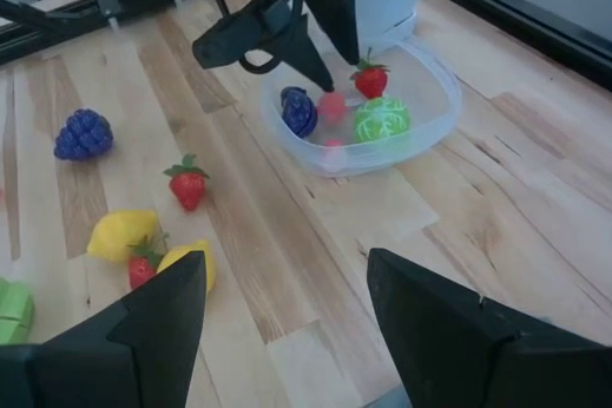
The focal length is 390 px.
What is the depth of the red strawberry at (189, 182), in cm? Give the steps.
Actual span ≈ 3.8 cm
Edges: (177, 165), (201, 198)
Span in the image = √((201 - 177)² + (198 - 165)²) = 41 px
Depth = focal length × actual span / span in the image = 390 × 3.8 / 41 = 36.1 cm
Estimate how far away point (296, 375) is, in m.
0.265
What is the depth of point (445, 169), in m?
0.347
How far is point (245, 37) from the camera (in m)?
0.255
